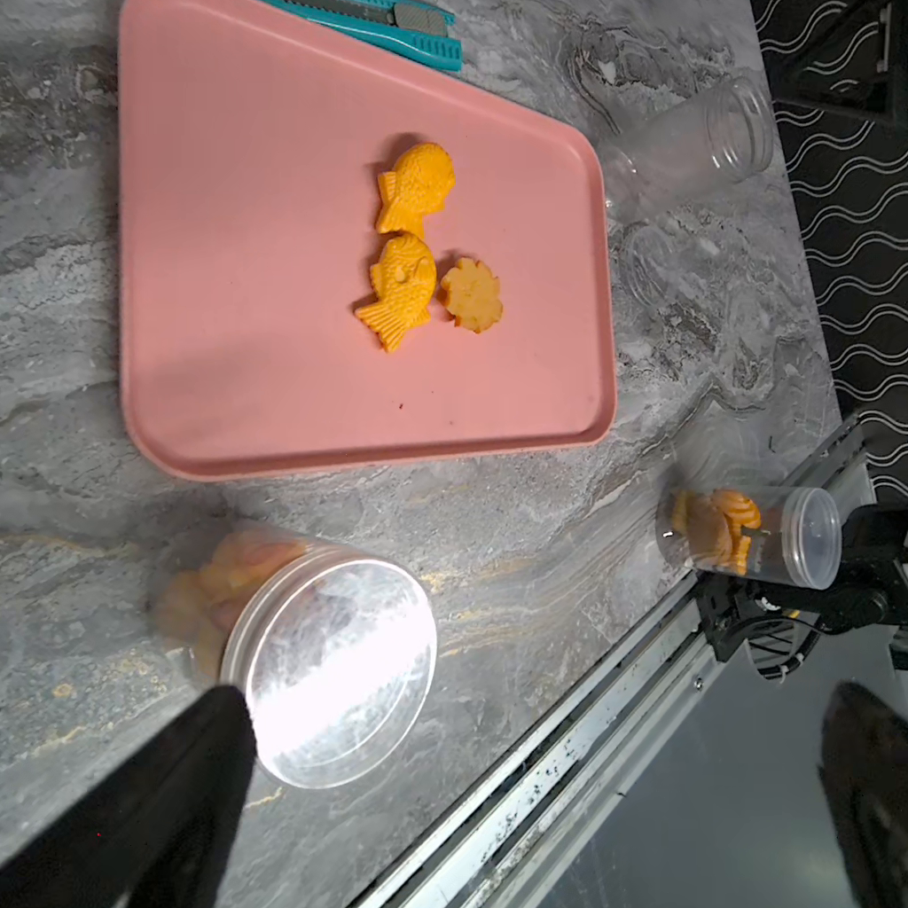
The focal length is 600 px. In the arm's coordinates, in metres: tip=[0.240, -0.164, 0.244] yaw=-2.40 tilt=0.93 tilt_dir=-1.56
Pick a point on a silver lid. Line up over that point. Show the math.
Silver lid: pixel (333, 639)
Spot straight below the gripper: (304, 625)
Gap right in the image ≈ 0.009 m
Gap up in the image ≈ -0.005 m
Image right, in the arm's axes = (cos(yaw), sin(yaw)) = (cos(-2.40), sin(-2.40)) = (-0.737, -0.675)
Image up, in the arm's axes = (-sin(yaw), cos(yaw)) = (0.675, -0.737)
Move = gap right × image right + gap up × image up = 0.009 × (-0.737, -0.675) + (-0.005) × (0.675, -0.737) = (-0.010, -0.002) m
Goal = tip + move = (0.240, -0.164) + (-0.010, -0.002) = (0.230, -0.166) m
Length of the move = √((-0.010)² + (-0.002)²) = 0.010 m
Lined up before moving (within 0.02 m)? 0.010 < 0.02, so yes
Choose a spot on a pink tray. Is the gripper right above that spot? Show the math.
Pink tray: pixel (268, 111)
Spot straight below the gripper: (304, 625)
Gap right in the image ≈ 0.012 m (measured parallel to the ground, though from here the point appears left of the landing spot)
Gap up in the image ≈ 0.216 m
Image right, in the arm's axes = (cos(yaw), sin(yaw)) = (cos(-2.40), sin(-2.40)) = (-0.737, -0.675)
Image up, in the arm's axes = (-sin(yaw), cos(yaw)) = (0.675, -0.737)
Move = gap right × image right + gap up × image up = 0.012 × (-0.737, -0.675) + 0.216 × (0.675, -0.737) = (0.137, -0.167) m
Goal = tip + move = (0.240, -0.164) + (0.137, -0.167) = (0.377, -0.331) m
Length of the move = √(0.137² + (-0.167)²) = 0.216 m
Lined up (within 0.02 m)? 0.216 ≥ 0.02, so no
